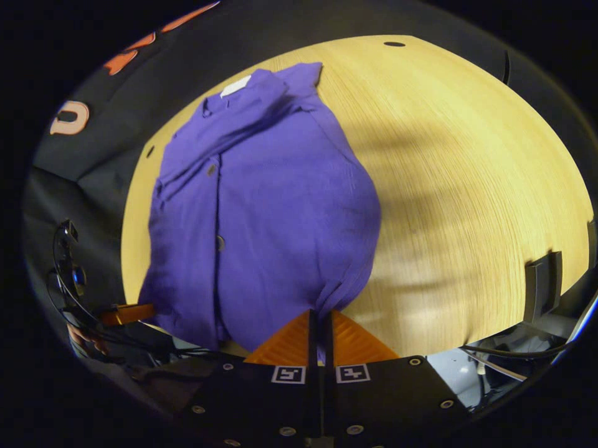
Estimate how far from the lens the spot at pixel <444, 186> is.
Roughly 15.2 cm
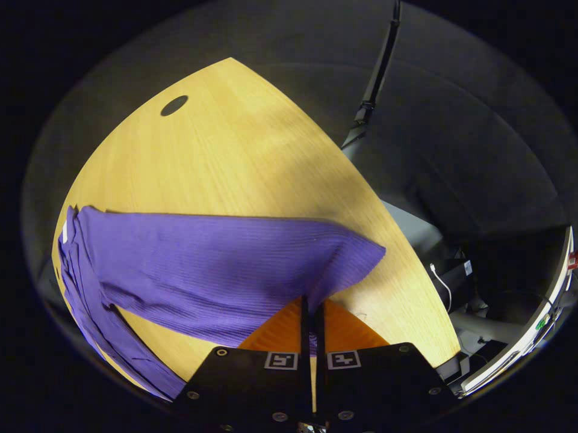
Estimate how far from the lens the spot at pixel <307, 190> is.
Roughly 15.5 cm
